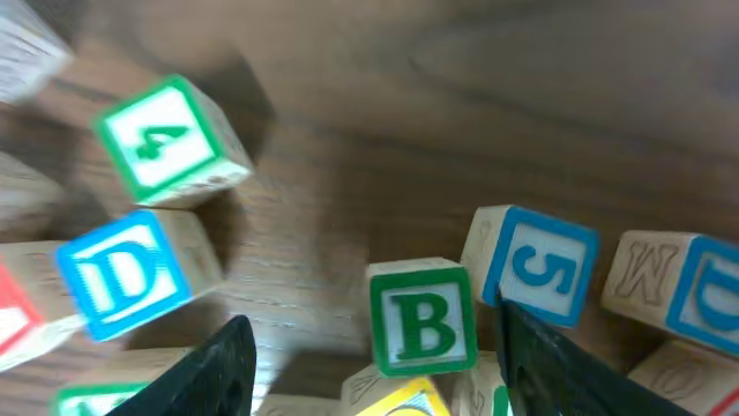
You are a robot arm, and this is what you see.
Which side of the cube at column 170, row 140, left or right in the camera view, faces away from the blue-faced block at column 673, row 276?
left
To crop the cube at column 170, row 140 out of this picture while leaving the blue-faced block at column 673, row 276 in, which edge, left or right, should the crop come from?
left
